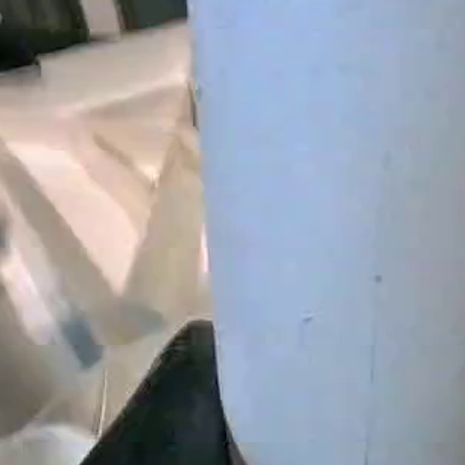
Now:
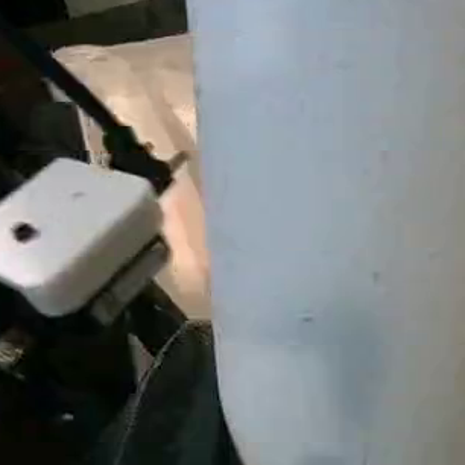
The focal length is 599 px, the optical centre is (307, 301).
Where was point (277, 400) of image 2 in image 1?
moved
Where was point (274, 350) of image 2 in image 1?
moved
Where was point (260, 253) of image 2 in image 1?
moved
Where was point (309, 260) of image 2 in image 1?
moved
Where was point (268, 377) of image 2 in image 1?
moved
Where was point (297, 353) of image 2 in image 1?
moved
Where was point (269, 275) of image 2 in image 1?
moved
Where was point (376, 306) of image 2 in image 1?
moved
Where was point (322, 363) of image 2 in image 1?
moved
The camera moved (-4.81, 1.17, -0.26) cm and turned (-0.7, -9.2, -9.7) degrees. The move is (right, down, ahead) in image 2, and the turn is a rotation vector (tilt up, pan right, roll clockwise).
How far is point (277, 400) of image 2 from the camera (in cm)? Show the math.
In image 1: it moved, so can't triangulate
Depth by eye ≈ 7.2 cm
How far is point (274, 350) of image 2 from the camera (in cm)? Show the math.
In image 1: it moved, so can't triangulate
Depth by eye ≈ 7.0 cm
